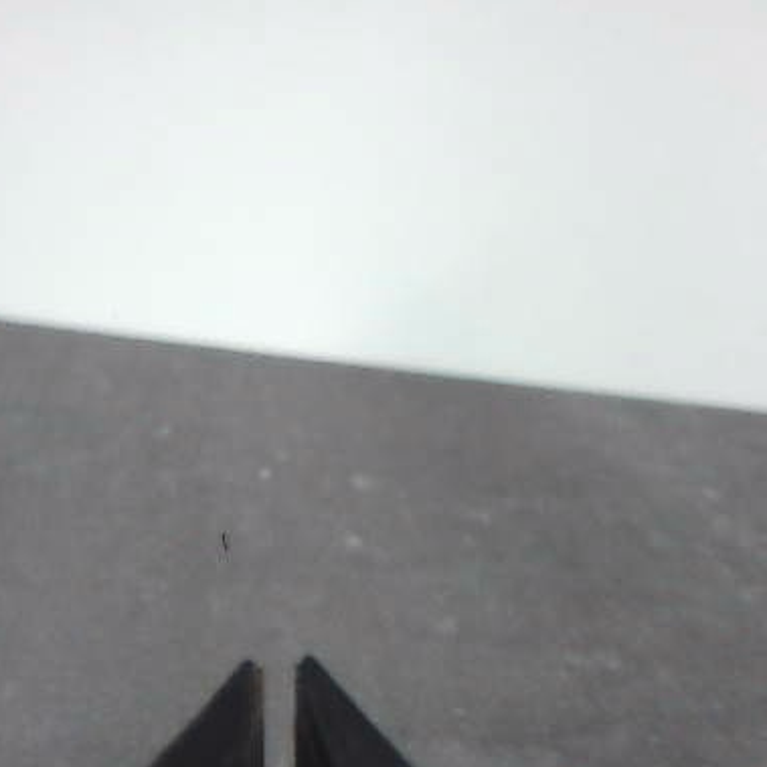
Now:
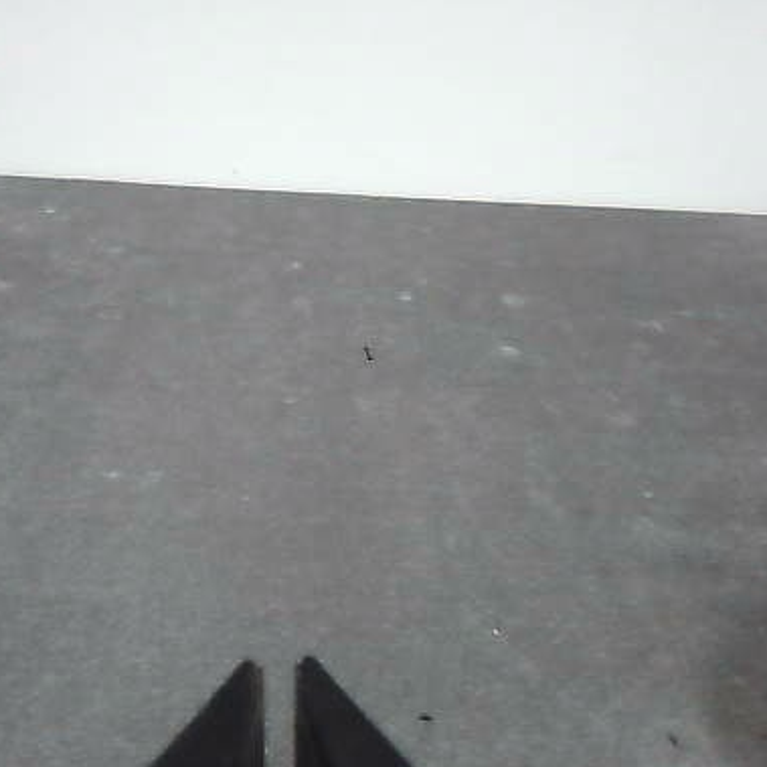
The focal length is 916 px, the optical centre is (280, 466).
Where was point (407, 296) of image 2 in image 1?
[266, 473]
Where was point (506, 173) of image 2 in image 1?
[367, 340]
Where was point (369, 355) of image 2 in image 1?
[225, 543]
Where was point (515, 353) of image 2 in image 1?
[357, 544]
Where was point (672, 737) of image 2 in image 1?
out of view
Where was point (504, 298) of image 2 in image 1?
[354, 479]
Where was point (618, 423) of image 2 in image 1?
[441, 630]
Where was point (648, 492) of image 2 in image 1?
[460, 709]
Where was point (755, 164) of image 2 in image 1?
[583, 350]
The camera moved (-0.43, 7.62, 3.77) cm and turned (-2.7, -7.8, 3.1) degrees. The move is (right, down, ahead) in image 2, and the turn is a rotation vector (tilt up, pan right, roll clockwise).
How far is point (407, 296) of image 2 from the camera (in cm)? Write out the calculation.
Same point in image 1: (266, 473)
Lens distortion: small
With the camera's turn undone = (266, 473) rotated by (2.7, 7.8, -3.1) degrees = (390, 427)
Shift in y = 427 − 296 = 131 px
Pixels from centre = 427 − 466 = -39 px
Depth = (focal length × move down − pixels from centre × move ahead) / shift = (916 × 7.62 − (-39) × 3.77) / 131 = (6979.92 − (-147.03)) / 131 = 7126.95 / 131 = 54.4 cm
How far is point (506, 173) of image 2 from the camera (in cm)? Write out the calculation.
Same point in image 1: (367, 340)
Lens distortion: small
With the camera's turn undone = (367, 340) rotated by (2.7, 7.8, -3.1) degrees = (488, 284)
Shift in y = 284 − 173 = 111 px
Pixels from centre = 284 − 466 = -182 px
Depth = (focal length × move down − pixels from centre × move ahead) / shift = (916 × 7.62 − (-182) × 3.77) / 111 = (6979.92 − (-686.14)) / 111 = 7666.06 / 111 = 69.1 cm
